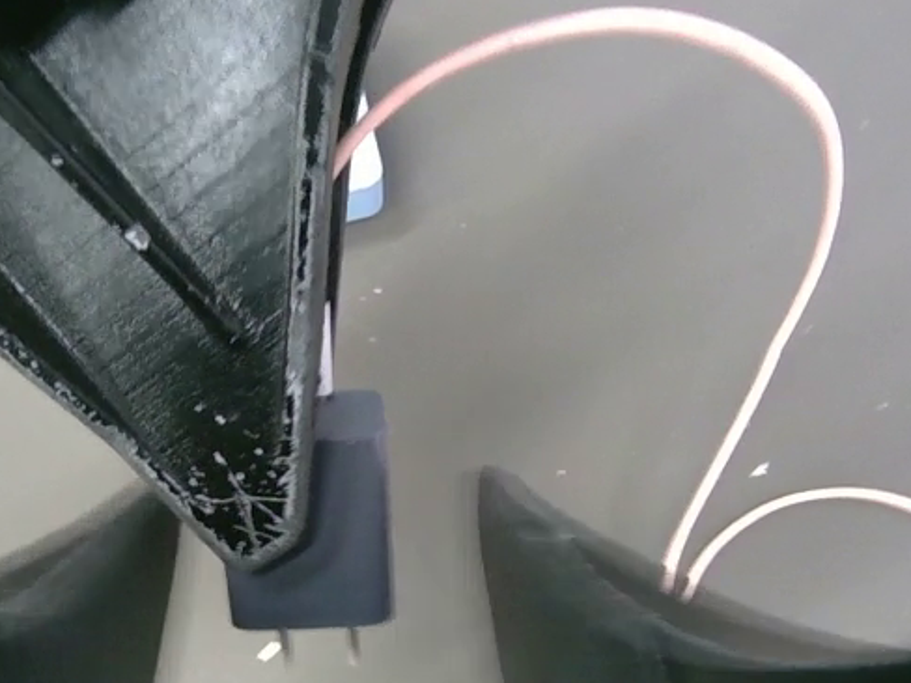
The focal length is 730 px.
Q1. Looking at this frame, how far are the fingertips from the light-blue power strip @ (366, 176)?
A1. 16.8 centimetres.

